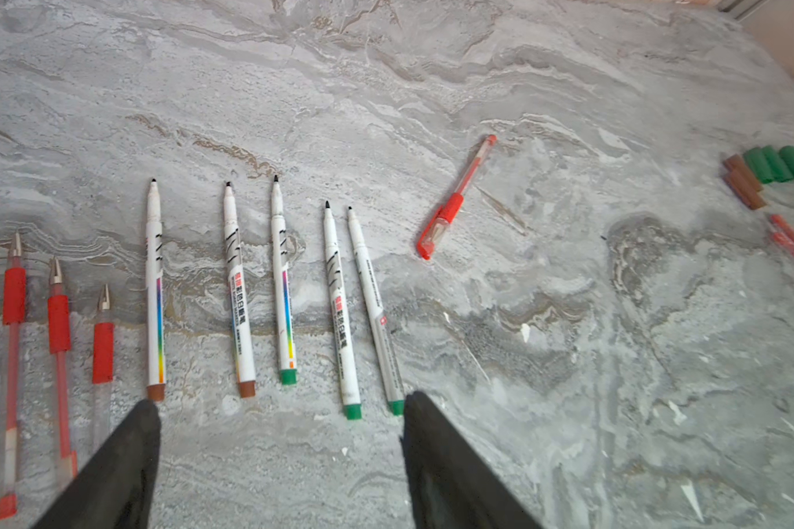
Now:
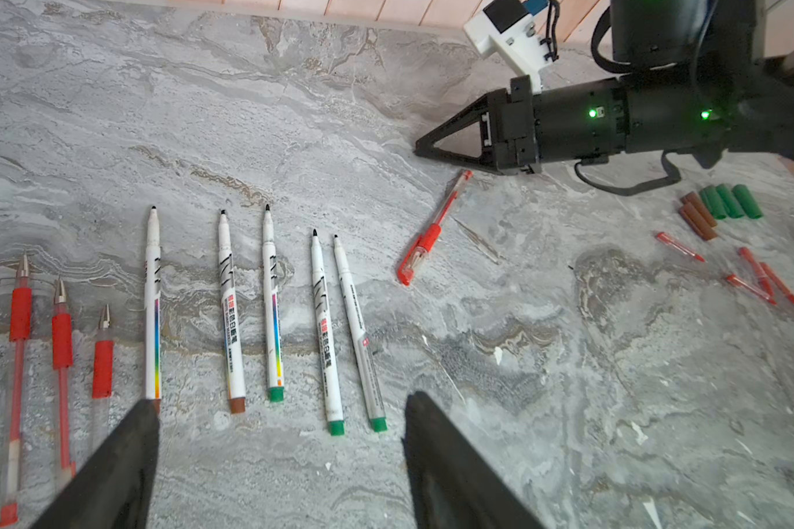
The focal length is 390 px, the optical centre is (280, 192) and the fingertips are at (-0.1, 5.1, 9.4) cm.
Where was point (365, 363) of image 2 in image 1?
[383, 343]
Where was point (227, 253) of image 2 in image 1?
[233, 228]
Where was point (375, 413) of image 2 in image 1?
[394, 395]
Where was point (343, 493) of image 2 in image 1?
[361, 479]
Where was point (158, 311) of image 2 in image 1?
[160, 290]
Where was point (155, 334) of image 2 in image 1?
[158, 316]
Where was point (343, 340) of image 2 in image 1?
[359, 319]
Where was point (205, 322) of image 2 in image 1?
[212, 302]
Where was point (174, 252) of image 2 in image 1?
[176, 228]
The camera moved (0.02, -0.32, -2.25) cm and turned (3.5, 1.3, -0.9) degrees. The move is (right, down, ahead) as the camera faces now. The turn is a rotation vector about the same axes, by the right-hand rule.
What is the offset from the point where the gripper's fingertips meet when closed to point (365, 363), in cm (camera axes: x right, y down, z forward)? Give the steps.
Match in image 1: (383, 343)
Lens distortion: small
Without the rotation = (383, 343) rotated by (-3.5, -1.3, 0.9) degrees = (374, 372)
Parallax in x = 374 − 365 = 9 px, too small to triangulate
Estimated depth ≈ 26.9 cm
Right of the camera ≈ 5.9 cm
Down from the camera ≈ 11.0 cm
Offset = (right, down, depth) − fingertips = (5.9, 11.0, 26.9) − (-0.1, 5.1, 9.4) = (6.0, 5.9, 17.5) cm
Between the fingers? no
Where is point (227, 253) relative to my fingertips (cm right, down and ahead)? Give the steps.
Match in image 1: (233, 228)
Lens distortion: small
Without the rotation = (233, 228) rotated by (-3.5, -1.3, 0.9) degrees = (223, 252)
Parallax in x = 223 − 227 = -4 px, too small to triangulate
Estimated depth ≈ 28.4 cm
Right of the camera ≈ -3.9 cm
Down from the camera ≈ 4.2 cm
Offset = (right, down, depth) − fingertips = (-3.9, 4.2, 28.4) − (-0.1, 5.1, 9.4) = (-3.8, -0.9, 19.0) cm
Between the fingers? no
